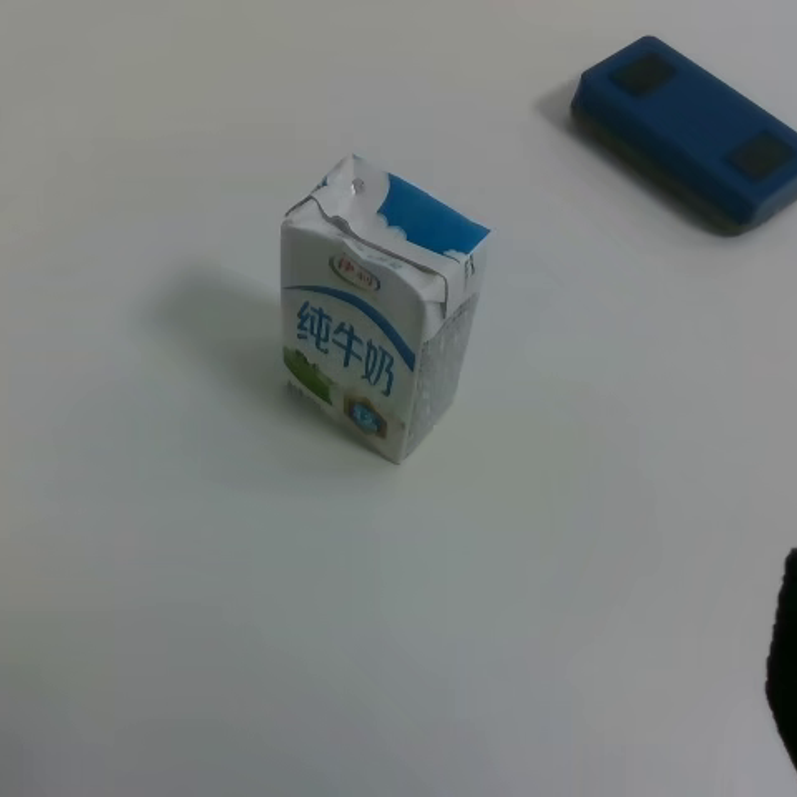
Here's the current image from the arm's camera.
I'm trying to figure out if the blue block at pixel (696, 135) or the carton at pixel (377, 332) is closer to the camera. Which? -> The carton.
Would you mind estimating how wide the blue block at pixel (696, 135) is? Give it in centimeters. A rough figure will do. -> 6 cm.
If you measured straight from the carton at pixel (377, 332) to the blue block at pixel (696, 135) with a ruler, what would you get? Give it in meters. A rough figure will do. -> 0.23 m.
